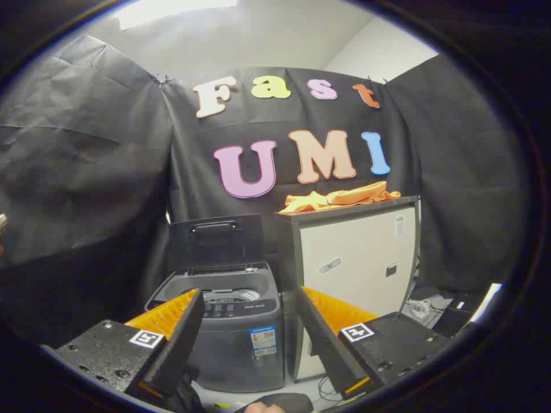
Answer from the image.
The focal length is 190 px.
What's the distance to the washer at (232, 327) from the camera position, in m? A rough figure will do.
approximately 0.35m

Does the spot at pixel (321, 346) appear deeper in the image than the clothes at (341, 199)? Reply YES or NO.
NO

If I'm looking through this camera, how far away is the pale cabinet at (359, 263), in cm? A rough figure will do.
approximately 40cm

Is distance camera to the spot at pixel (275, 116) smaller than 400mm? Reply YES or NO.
NO

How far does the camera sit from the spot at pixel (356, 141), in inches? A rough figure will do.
approximately 37in

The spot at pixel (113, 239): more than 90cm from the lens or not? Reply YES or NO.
NO

